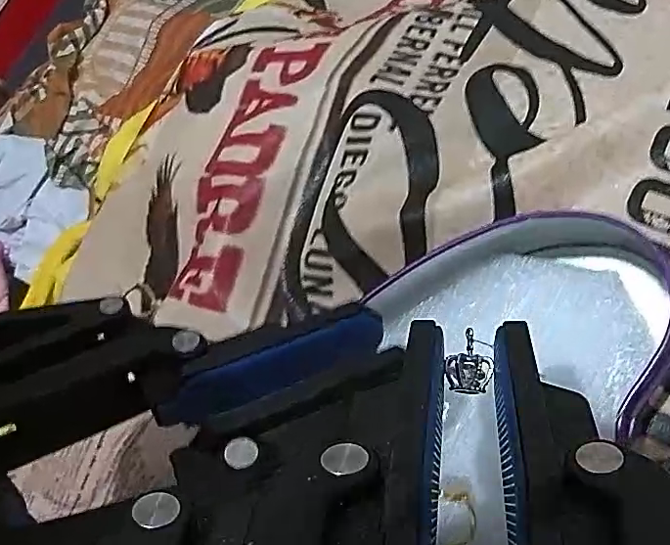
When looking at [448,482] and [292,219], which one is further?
[292,219]

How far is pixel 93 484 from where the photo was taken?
0.767ft

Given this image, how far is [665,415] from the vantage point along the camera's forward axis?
14.6cm

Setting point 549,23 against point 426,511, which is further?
point 549,23

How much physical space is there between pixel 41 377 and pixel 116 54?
2.248 feet

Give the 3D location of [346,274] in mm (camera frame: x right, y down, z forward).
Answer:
(4, 1, 212)

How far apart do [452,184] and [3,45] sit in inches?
41.81

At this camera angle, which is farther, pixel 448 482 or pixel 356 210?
pixel 356 210

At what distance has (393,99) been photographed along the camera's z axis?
8.71 inches

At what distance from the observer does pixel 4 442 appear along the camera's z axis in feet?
0.415

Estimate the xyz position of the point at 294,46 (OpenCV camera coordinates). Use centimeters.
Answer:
(-2.0, -9.9, 25.7)

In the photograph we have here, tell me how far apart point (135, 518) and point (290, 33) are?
256mm

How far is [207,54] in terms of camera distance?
11.33 inches

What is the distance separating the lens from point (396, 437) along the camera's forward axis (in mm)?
89

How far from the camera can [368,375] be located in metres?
0.133

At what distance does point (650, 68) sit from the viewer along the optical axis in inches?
7.83

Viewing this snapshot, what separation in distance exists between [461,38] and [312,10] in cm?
12.8
